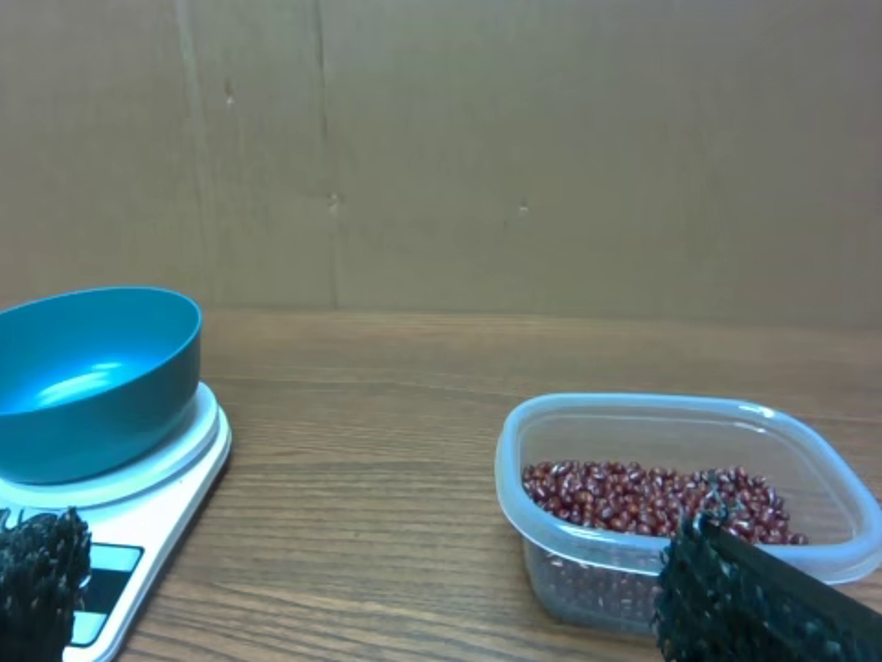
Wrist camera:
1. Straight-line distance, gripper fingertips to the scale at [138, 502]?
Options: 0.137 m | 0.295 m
0.295 m
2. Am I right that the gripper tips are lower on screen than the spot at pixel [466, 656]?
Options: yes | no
no
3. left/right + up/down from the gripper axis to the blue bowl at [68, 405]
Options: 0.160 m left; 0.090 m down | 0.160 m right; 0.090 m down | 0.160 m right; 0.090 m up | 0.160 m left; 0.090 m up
0.160 m left; 0.090 m down
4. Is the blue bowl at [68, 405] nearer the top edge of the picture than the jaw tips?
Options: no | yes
yes
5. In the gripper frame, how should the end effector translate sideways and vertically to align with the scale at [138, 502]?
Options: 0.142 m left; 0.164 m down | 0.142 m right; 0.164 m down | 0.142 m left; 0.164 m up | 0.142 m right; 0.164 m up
0.142 m left; 0.164 m down
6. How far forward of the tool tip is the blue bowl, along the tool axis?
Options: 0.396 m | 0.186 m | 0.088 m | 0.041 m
0.186 m
